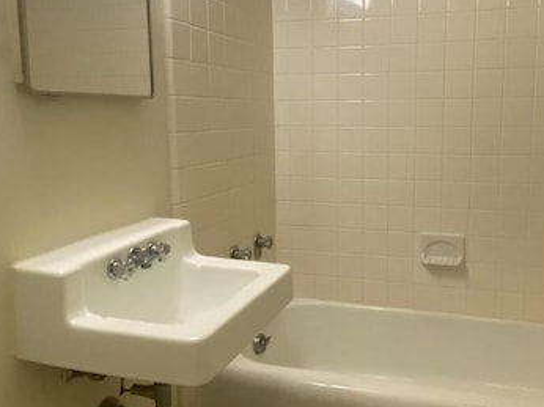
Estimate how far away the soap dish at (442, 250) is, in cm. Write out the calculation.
Endpoints: (419, 252), (465, 252)
Actual size ≈ 19.7 cm
Apparent size = 465 - 419 = 46 px
Focal length ≈ 510 px
Depth = focal length · actual size / apparent size = 510 · 19.7 / 46 = 218.4 cm
